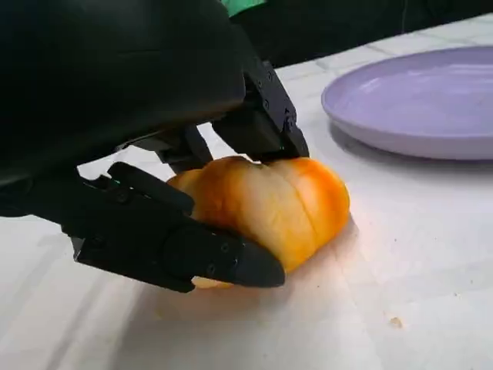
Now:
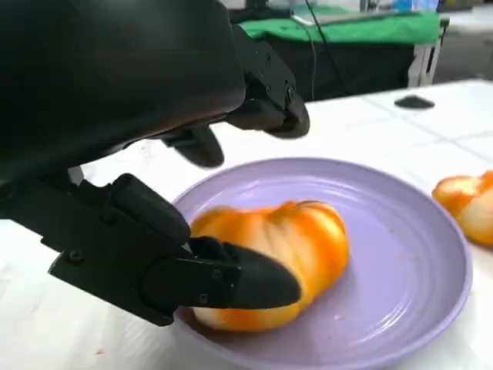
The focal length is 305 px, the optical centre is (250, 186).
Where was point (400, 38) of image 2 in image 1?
out of view
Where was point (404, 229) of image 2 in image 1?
out of view
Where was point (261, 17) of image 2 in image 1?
out of view
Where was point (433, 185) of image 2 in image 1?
out of view
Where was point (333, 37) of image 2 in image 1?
out of view
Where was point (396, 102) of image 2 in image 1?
out of view
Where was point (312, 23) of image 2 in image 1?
out of view
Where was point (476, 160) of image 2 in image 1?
out of view
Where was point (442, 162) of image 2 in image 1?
out of view
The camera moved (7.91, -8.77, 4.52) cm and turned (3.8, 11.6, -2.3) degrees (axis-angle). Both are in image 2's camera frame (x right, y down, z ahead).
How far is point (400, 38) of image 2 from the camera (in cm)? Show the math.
Same point in image 1: out of view, so can't triangulate
Estimated depth ≈ 73.6 cm
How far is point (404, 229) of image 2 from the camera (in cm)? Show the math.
Same point in image 1: out of view, so can't triangulate
Estimated depth ≈ 21.4 cm
